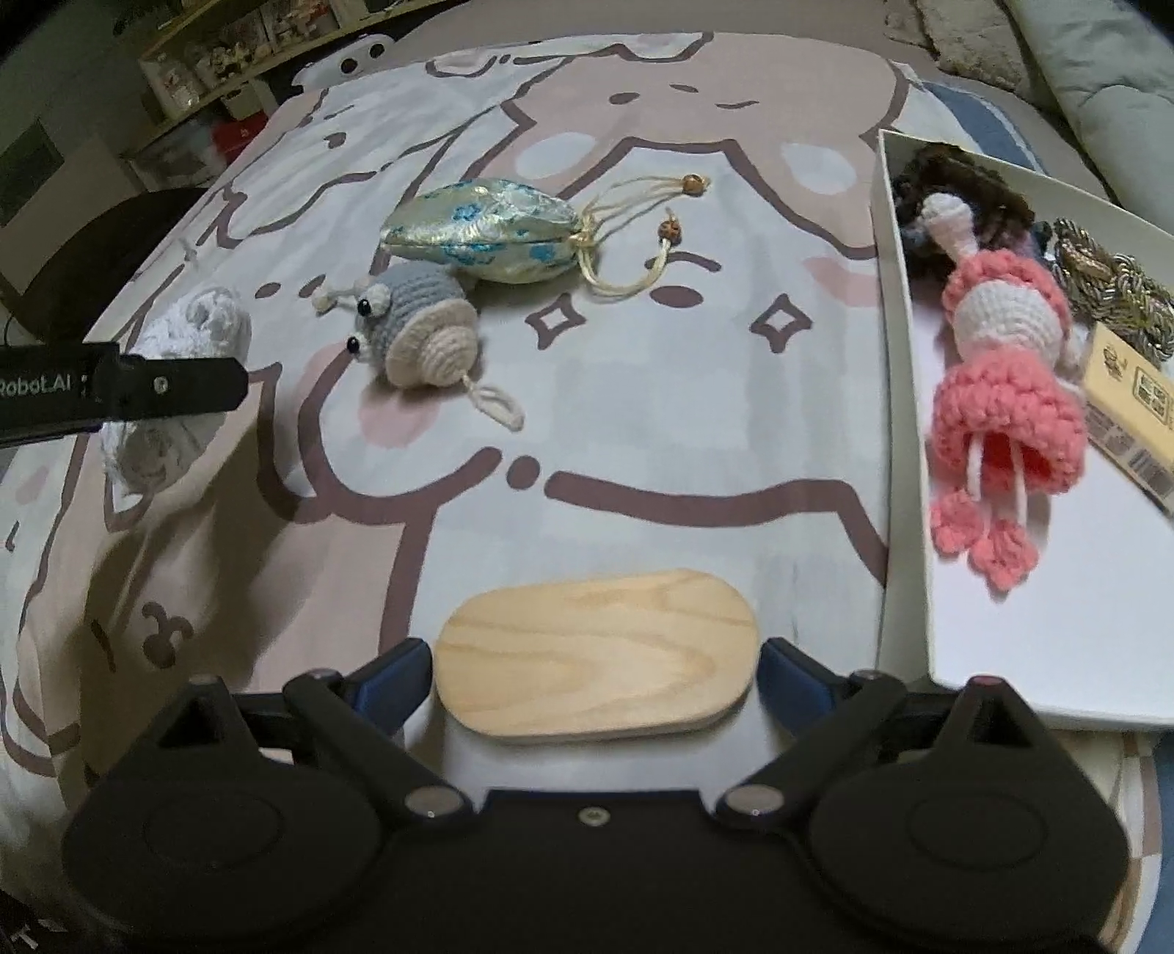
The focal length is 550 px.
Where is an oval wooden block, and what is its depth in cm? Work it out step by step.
Location: (646, 654)
Edge pixels: (588, 580), (605, 738)
Size in the image = √((605 − 588)² + (738 − 580)²) = 159 px
True size ≈ 3.9 cm
Depth = focal length × true size ÷ size in the image = 550 × 3.9 ÷ 159 = 13.5 cm
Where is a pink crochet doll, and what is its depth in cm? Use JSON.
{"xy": [1009, 425], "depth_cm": 12.9}
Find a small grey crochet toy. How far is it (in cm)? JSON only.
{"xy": [413, 312], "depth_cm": 19.6}
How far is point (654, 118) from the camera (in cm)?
30.9
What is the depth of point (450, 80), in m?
0.403
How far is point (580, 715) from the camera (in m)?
0.121
